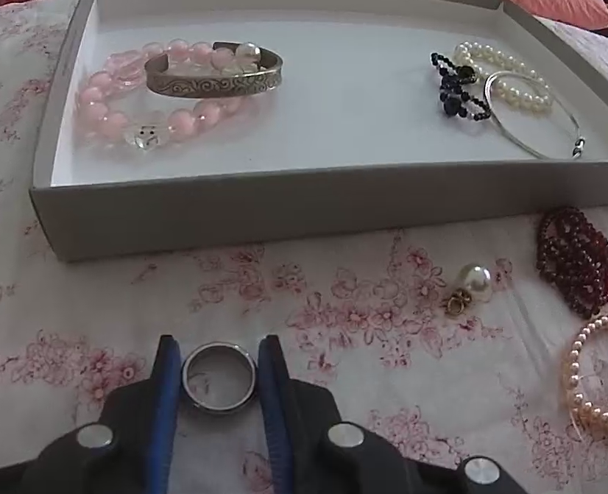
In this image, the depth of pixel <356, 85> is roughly 23.0 cm.
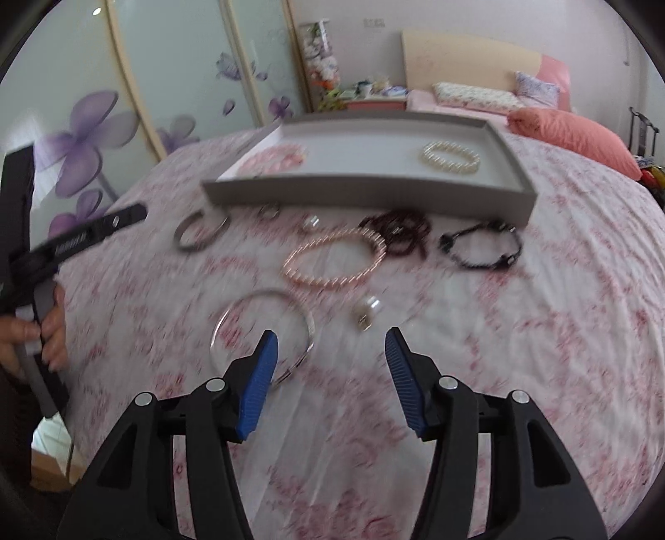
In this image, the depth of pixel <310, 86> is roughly 182.1 cm.
